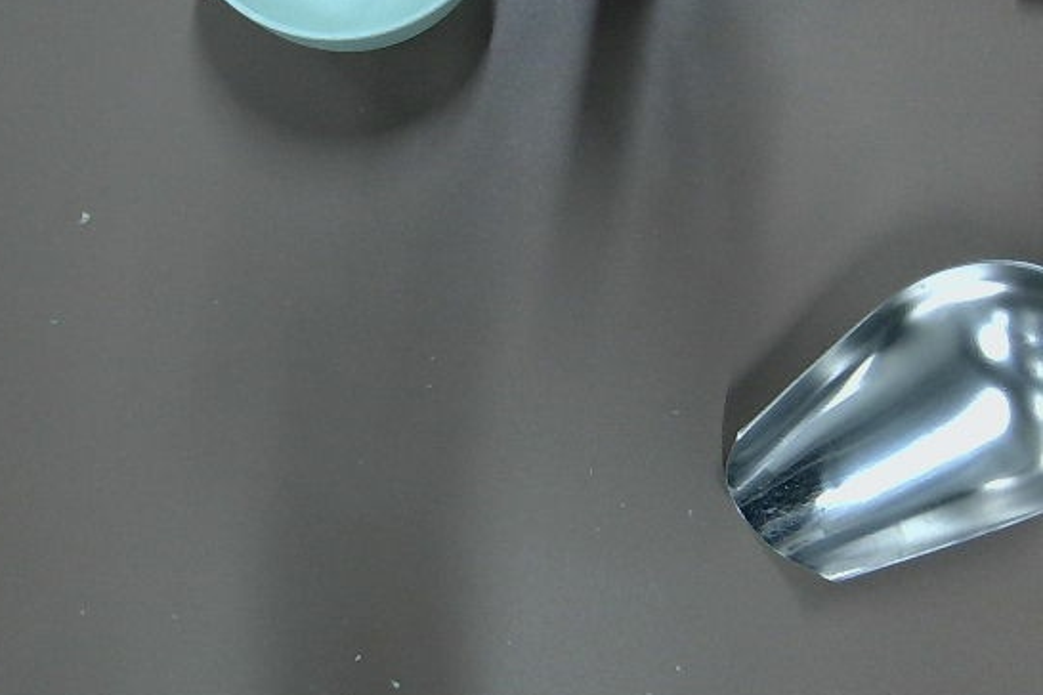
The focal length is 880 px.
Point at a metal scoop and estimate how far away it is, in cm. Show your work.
Pixel: (900, 451)
Edges: (865, 319), (941, 547)
Size in the image = √((941 - 865)² + (547 - 319)²) = 240 px
Real size ≈ 9.6 cm
Depth = focal length × real size / size in the image = 880 × 9.6 / 240 = 35.2 cm
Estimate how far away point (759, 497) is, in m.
0.363
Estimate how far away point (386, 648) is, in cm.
37.6
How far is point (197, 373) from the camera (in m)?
0.391
